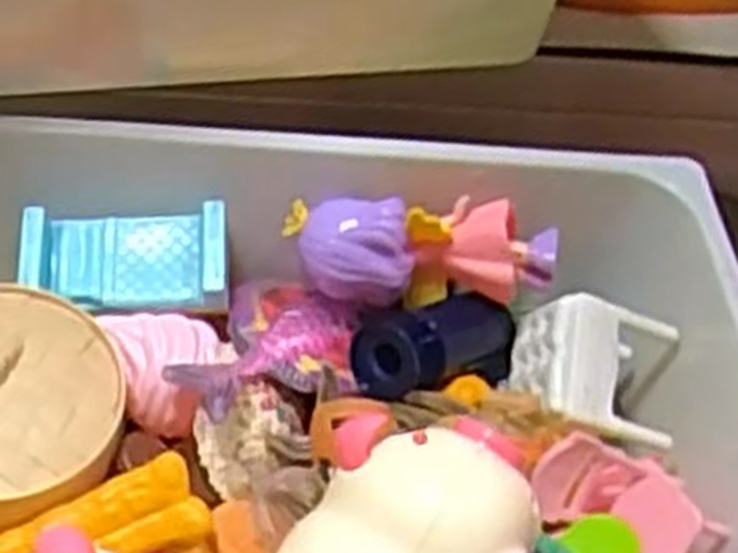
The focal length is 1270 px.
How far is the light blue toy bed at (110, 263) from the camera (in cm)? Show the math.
Opposite edges: (17, 259), (229, 259)
Real span: about 8.9 cm
Apparent span = 229 - 17 = 212 px
Depth = focal length * real span / apparent span = 1270 * 8.9 / 212 = 53.3 cm
